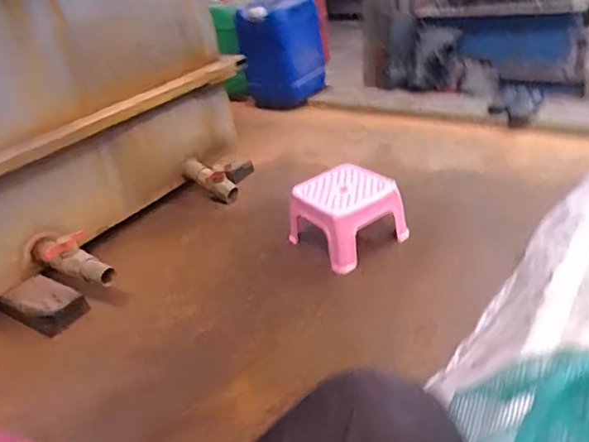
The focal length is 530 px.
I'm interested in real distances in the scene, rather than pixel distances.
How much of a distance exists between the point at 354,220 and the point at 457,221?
1.272ft

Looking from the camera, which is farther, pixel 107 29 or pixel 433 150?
pixel 433 150

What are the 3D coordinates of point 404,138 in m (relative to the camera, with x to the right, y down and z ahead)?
(0.396, -0.297, 1.878)

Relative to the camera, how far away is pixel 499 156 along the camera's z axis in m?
1.661

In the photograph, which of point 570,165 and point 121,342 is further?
point 570,165

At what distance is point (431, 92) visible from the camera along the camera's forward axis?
2003 millimetres

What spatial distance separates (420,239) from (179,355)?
2.266 feet

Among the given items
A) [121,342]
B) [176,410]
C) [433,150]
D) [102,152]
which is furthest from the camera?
[433,150]

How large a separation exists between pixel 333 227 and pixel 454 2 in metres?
1.379

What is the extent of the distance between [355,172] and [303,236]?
214mm

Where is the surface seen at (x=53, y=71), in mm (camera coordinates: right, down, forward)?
(-589, -366, 1323)

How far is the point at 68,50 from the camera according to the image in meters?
1.300

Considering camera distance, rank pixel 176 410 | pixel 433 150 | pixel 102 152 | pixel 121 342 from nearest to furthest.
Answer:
pixel 176 410
pixel 121 342
pixel 102 152
pixel 433 150

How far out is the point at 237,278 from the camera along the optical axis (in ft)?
4.196

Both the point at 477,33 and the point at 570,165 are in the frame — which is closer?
the point at 570,165

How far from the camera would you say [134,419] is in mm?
1002

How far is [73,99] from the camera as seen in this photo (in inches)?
55.23

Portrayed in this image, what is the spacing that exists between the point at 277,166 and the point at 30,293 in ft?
2.735

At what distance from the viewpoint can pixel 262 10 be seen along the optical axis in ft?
6.350

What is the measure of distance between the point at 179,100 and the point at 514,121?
1082 millimetres

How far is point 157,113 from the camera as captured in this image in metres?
1.486

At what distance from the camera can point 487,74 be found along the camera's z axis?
6.377ft

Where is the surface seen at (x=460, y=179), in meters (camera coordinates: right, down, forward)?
(0.470, -0.118, 1.467)
